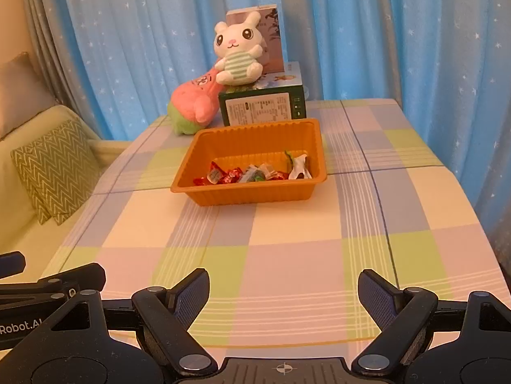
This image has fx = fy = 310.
Weighing the orange tray at column 250, row 194 against the zigzag cushion at column 56, row 170 for camera distance, the nearer is the orange tray.
The direct distance between the orange tray at column 250, row 194 and the white plush rabbit at column 238, row 55 works out to 14.3 in.
The range from the camera to the green box at column 264, row 106 is 27.6 in.
The white plush rabbit at column 238, row 55 has a depth from the camera of 26.2 in.
